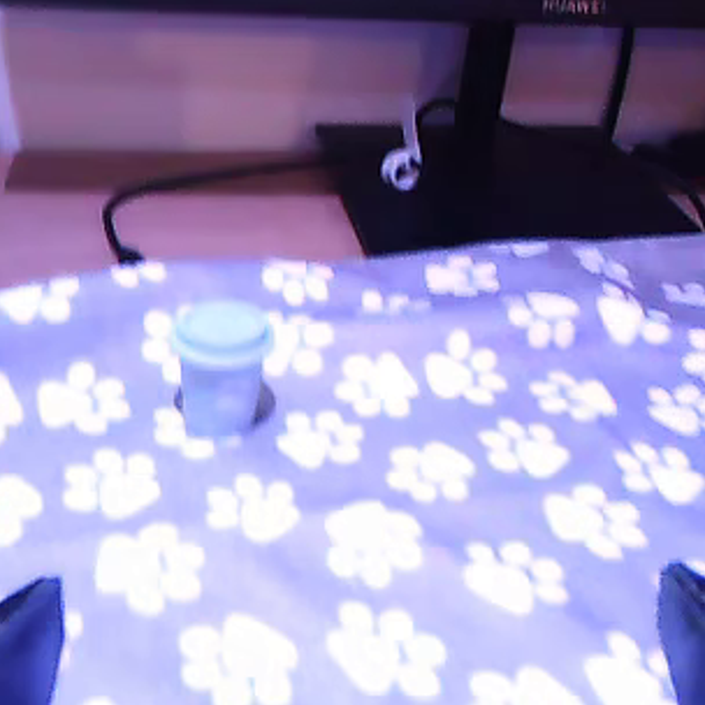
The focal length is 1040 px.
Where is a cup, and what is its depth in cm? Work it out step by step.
Position in the image: (221, 337)
Opposite edges: (221, 302), (221, 437)
Size in the image = 437 - 302 = 135 px
Physical size: about 4.7 cm
Depth = focal length * physical size / size in the image = 1040 * 4.7 / 135 = 36.2 cm
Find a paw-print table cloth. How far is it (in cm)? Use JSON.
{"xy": [365, 687], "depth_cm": 28.1}
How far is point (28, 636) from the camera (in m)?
0.116
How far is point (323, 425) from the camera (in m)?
0.382
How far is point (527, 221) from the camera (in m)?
0.534
